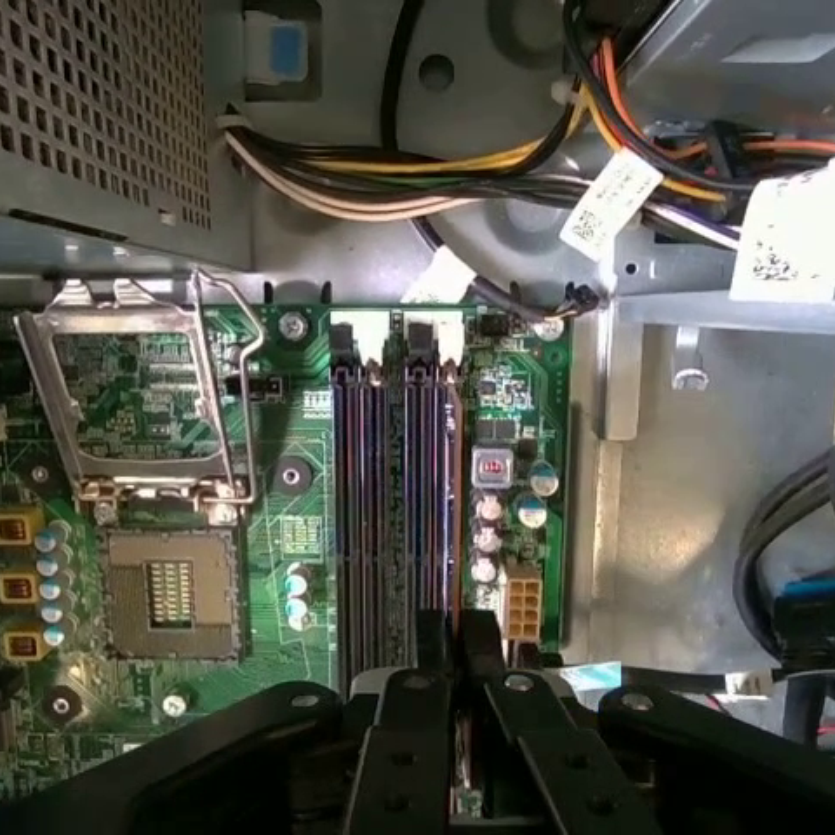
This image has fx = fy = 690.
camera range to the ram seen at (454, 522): 19 centimeters
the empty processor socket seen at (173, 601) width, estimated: 4 centimeters
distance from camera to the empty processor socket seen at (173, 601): 21 centimeters
